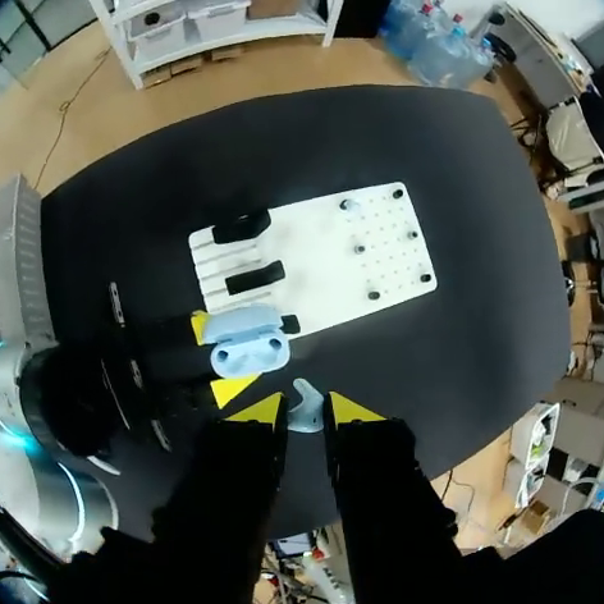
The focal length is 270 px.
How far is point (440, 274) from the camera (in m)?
0.36
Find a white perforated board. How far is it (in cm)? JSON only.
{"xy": [314, 236], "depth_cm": 32.4}
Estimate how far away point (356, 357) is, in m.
0.34
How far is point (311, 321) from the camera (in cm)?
32.4
